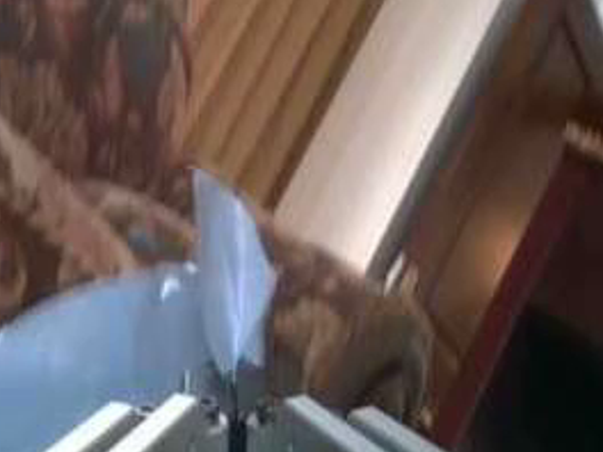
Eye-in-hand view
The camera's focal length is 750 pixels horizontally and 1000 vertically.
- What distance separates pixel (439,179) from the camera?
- 9 ft
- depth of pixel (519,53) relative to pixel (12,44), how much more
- 5 ft
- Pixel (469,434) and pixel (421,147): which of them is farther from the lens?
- pixel (421,147)
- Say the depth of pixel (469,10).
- 9 ft
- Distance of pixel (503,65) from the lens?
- 9 ft
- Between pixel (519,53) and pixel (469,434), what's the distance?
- 7 ft
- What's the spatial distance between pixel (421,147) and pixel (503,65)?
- 1 ft
